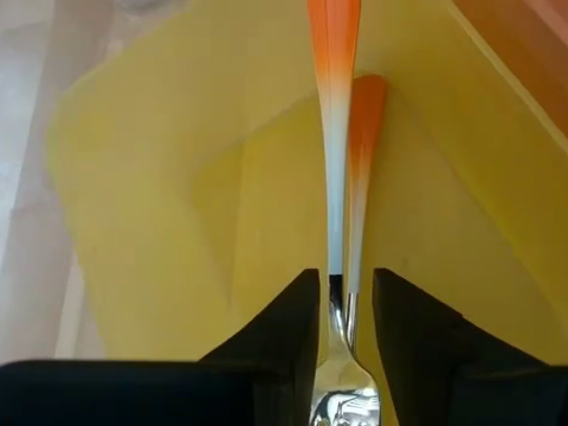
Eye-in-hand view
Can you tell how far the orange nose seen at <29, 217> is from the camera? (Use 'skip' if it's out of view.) skip
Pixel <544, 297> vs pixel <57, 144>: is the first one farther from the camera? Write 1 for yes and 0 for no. 0
